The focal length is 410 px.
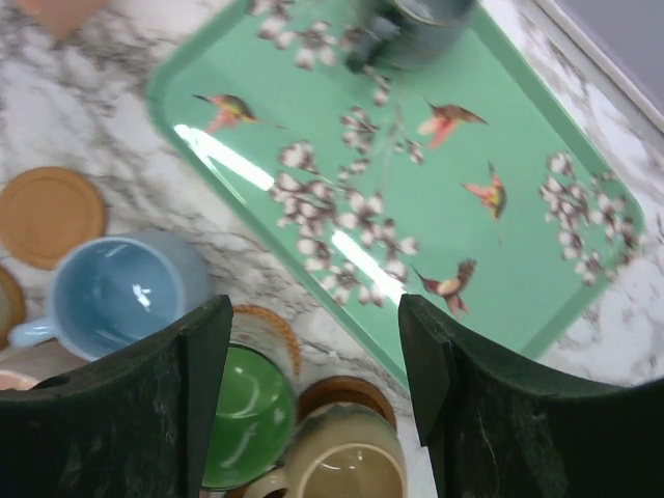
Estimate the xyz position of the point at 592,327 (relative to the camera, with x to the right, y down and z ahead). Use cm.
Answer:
(28.0, 8.3, 43.8)

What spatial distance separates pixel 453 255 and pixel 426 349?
0.315 meters

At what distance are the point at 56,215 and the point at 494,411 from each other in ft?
1.308

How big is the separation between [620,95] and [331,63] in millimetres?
316

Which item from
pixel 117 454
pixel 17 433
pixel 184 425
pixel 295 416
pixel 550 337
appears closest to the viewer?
pixel 17 433

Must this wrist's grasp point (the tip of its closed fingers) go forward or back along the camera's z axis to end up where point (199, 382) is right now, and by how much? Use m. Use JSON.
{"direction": "back", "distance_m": 0.039}

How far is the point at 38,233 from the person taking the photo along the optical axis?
13.91 inches

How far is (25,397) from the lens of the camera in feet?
0.189

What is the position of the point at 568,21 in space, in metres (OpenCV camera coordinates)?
(0.245, -0.240, 0.422)

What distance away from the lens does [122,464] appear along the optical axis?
70 millimetres

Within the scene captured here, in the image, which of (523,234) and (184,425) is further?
(523,234)

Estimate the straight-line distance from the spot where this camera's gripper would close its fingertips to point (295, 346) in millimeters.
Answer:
251

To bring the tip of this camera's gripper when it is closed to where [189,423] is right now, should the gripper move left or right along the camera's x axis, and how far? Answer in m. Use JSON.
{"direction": "left", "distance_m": 0.030}

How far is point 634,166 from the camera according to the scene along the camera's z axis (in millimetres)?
439

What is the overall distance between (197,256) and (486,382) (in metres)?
0.326

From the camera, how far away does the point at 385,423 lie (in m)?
0.344

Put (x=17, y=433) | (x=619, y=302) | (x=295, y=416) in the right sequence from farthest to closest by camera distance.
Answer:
(x=619, y=302), (x=295, y=416), (x=17, y=433)

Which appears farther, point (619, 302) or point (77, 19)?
point (619, 302)

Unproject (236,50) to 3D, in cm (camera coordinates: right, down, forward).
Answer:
(-9.0, -18.4, 37.3)

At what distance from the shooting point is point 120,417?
0.069 meters

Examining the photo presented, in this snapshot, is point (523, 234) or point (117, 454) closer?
point (117, 454)

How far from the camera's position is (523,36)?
417 millimetres

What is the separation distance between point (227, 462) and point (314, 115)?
297mm

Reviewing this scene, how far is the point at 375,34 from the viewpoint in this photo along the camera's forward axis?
311 millimetres

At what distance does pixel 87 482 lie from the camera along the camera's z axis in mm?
63

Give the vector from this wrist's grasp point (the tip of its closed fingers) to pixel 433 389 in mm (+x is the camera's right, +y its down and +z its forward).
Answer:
(32, 17, -46)

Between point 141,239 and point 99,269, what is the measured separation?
0.210 ft
